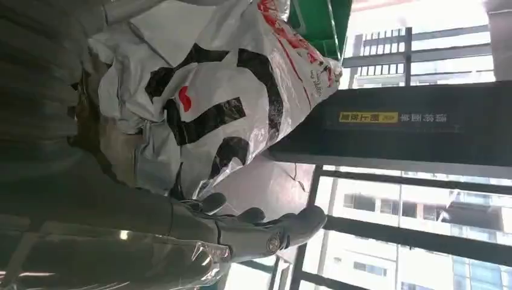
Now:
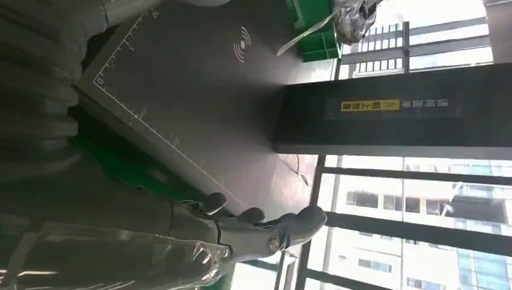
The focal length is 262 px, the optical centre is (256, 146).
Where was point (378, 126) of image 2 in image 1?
[377, 139]
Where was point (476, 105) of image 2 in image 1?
[475, 122]
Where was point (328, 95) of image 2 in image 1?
[327, 104]
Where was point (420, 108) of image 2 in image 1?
[418, 122]
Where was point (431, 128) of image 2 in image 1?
[429, 144]
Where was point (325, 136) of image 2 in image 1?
[324, 147]
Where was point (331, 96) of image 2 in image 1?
[329, 105]
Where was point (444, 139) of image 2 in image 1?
[441, 155]
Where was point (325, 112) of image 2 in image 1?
[324, 122]
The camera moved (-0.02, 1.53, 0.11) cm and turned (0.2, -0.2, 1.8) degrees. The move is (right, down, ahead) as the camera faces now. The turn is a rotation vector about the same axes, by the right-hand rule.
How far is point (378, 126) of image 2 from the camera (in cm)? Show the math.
Same point in image 1: (377, 139)
Lens distortion: small
Without the rotation = (377, 139) rotated by (-0.2, 0.2, -1.8) degrees = (378, 136)
Shift in y = 136 − 126 = 10 px
Pixels from centre = 136 − 146 = -10 px
Depth = (focal length × move down − pixels from centre × move ahead) / shift = (262 × 1.53 − (-10) × 0.11) / 10 = (400.86 − (-1.1)) / 10 = 401.96 / 10 = 40.2 cm
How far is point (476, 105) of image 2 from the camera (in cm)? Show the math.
Same point in image 1: (475, 122)
Lens distortion: small
Without the rotation = (475, 122) rotated by (-0.2, 0.2, -1.8) degrees = (476, 116)
Shift in y = 116 − 105 = 11 px
Pixels from centre = 116 − 146 = -30 px
Depth = (focal length × move down − pixels from centre × move ahead) / shift = (262 × 1.53 − (-30) × 0.11) / 11 = (400.86 − (-3.3)) / 11 = 404.16 / 11 = 36.7 cm
